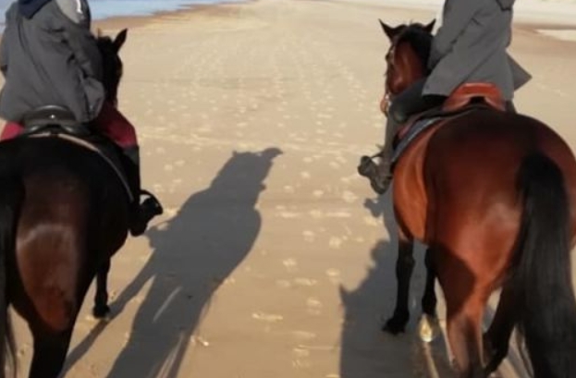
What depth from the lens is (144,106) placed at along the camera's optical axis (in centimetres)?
1203

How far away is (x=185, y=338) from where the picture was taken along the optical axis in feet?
15.9

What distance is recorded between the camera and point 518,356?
487 cm

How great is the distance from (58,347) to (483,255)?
6.90 feet

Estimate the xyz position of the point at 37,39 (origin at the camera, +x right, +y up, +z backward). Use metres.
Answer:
(-1.36, 0.81, -3.59)

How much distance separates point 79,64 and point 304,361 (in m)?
2.41

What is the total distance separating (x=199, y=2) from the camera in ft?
215

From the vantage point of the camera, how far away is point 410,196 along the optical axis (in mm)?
4335

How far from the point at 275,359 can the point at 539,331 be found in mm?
1841

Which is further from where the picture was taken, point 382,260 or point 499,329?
point 382,260

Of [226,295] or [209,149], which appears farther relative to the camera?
[209,149]

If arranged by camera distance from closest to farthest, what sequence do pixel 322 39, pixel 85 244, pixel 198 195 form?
pixel 85 244
pixel 198 195
pixel 322 39

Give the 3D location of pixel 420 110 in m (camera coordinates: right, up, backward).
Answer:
(0.92, 0.55, -4.85)

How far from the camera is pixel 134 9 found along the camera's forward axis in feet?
136

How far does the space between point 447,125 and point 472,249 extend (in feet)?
2.84

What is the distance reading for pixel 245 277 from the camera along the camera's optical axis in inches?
231

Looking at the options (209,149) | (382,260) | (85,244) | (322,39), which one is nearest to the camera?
(85,244)

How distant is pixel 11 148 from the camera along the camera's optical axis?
3191 mm

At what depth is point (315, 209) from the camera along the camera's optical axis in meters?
7.61

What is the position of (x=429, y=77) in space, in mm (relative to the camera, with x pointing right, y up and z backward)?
(936, 745, -4576)

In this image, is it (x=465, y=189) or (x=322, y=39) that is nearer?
(x=465, y=189)

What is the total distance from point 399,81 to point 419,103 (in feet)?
1.83

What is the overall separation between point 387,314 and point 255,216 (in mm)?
2315
